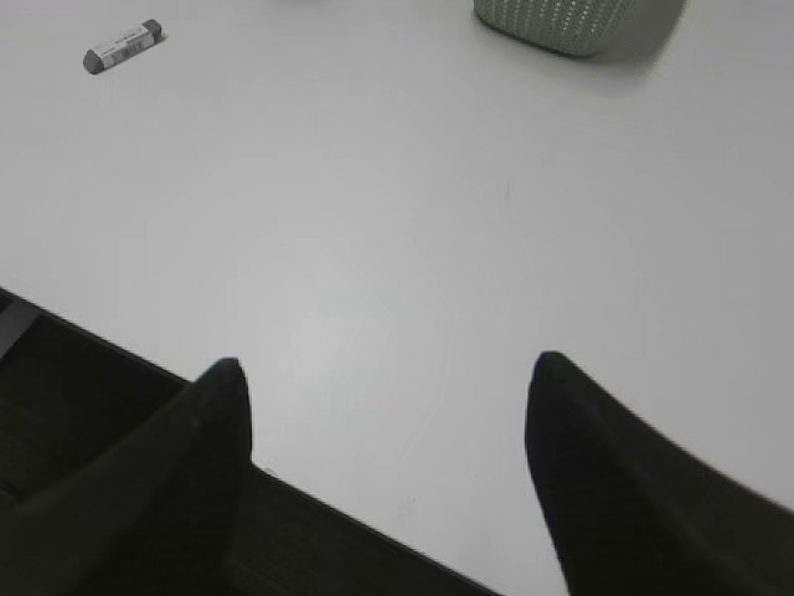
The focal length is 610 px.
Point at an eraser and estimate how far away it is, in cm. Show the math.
Position in the image: (123, 46)
Edge pixels: (84, 67), (161, 27)
Size in pixels = sqrt((161 - 84)^2 + (67 - 27)^2) = 87 px
Real size: about 6.6 cm
Depth = focal length * real size / size in pixels = 610 * 6.6 / 87 = 46.3 cm
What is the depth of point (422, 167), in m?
0.43
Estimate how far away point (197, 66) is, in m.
0.48
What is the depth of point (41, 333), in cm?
113.8
